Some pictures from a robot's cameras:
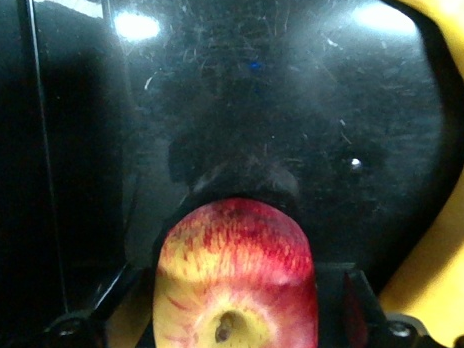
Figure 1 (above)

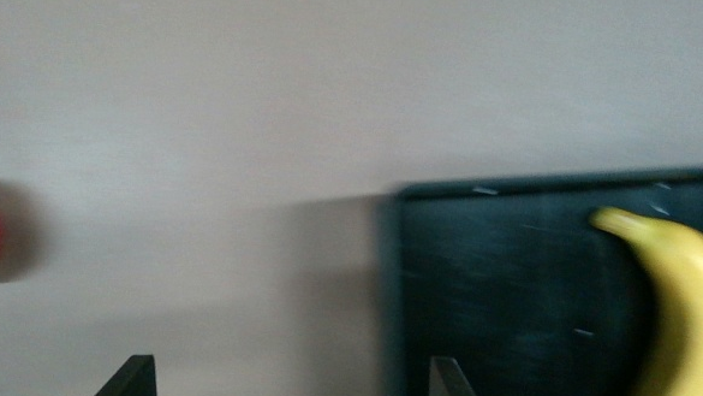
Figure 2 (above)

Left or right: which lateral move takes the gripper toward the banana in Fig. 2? right
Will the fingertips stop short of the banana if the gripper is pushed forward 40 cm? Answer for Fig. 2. no
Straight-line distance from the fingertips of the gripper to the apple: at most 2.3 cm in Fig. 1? no
